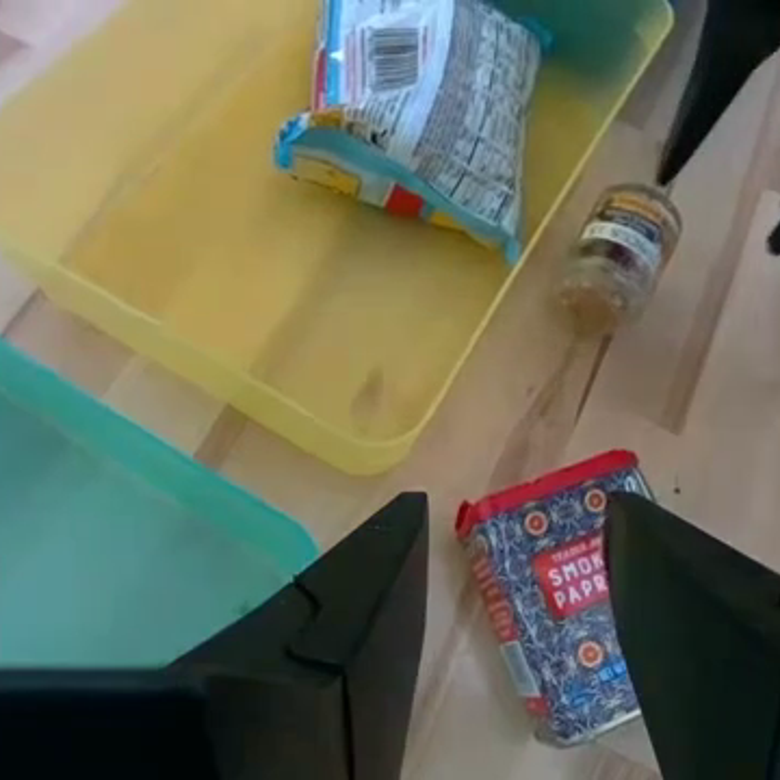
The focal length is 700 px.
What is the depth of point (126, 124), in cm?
30.0
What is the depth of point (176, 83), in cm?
31.7
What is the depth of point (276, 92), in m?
0.344
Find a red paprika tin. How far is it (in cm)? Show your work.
Position in the image: (551, 618)
Edges: (538, 477), (627, 722)
Apparent span = √((627 - 538)² + (722 - 477)²) = 261 px
True span ≈ 8.0 cm
Depth = focal length × true span / apparent span = 700 × 8.0 / 261 = 21.5 cm
